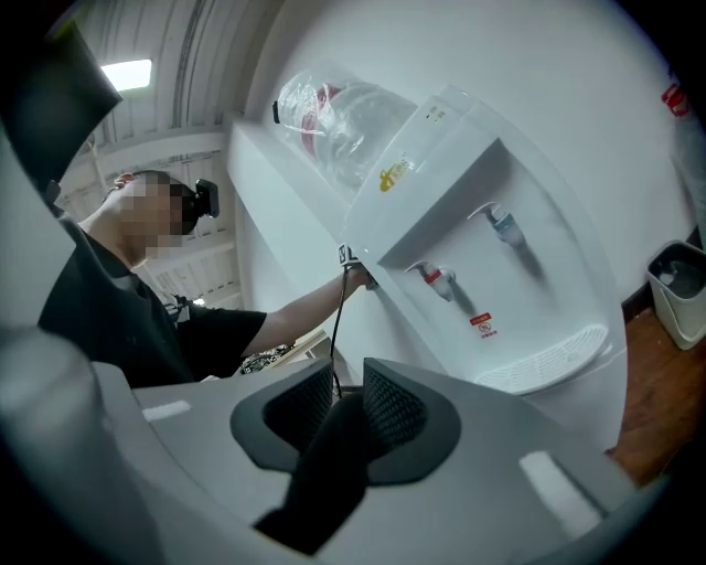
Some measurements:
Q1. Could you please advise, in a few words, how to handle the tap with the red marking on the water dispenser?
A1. Carefully, as the water may be hot.

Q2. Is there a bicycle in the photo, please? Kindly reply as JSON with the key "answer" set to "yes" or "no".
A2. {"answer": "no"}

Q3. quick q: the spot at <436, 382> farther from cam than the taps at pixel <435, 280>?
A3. Nope.

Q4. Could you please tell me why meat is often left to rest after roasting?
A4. Resting lets the juices settle back through the meat so it stays moist when carved.

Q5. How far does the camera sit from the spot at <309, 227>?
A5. 684 mm.

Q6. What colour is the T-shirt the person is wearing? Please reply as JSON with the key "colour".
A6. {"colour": "black"}

